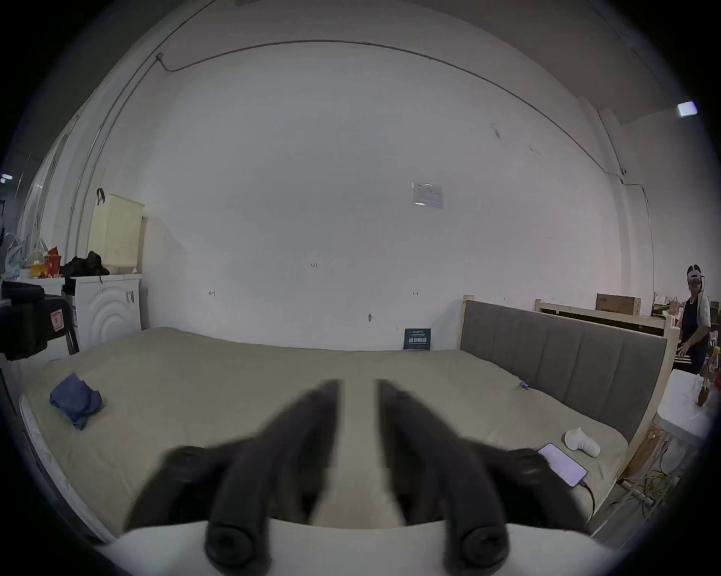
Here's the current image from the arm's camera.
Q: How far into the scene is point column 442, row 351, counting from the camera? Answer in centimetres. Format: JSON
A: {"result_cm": 118.5}
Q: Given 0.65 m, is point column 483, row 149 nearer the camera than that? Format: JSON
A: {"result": false}
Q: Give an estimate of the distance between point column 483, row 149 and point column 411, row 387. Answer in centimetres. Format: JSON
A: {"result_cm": 178.9}
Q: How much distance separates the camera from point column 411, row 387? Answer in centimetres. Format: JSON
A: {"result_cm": 73.0}
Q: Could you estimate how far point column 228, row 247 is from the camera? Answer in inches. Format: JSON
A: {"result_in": 43.6}
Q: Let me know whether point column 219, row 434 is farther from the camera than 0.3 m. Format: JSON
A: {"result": true}
